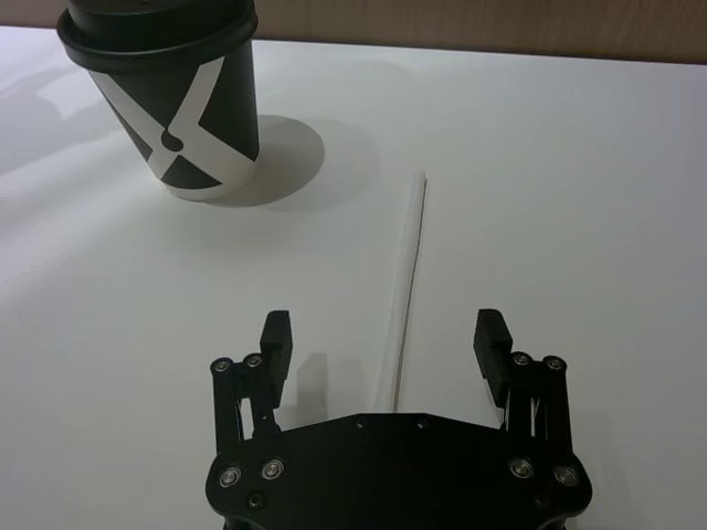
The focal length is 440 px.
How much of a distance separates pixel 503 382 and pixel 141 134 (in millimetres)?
203

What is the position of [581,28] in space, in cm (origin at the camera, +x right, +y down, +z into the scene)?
(18.0, -18.9, 34.3)

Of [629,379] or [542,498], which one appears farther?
[629,379]

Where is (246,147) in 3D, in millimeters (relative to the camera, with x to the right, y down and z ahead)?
(-63, -67, 249)

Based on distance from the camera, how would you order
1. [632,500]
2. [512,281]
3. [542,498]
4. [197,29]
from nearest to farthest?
[542,498] → [632,500] → [197,29] → [512,281]

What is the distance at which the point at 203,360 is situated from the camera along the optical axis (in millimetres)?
196

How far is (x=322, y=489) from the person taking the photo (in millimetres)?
102

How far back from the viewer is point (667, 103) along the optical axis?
320 mm

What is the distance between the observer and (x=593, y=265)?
22.9 cm

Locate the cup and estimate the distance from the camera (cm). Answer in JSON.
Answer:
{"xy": [178, 101], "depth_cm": 19.9}

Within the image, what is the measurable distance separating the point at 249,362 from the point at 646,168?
0.28m

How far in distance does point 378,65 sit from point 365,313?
0.24m

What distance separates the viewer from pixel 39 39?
1.312 ft

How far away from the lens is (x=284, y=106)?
32.4 cm

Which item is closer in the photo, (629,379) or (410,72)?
(629,379)

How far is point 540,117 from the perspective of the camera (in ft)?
1.01

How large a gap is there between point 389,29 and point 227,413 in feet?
1.13

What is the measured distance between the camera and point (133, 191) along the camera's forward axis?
269 millimetres

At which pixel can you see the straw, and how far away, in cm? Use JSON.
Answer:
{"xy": [409, 265], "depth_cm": 22.8}
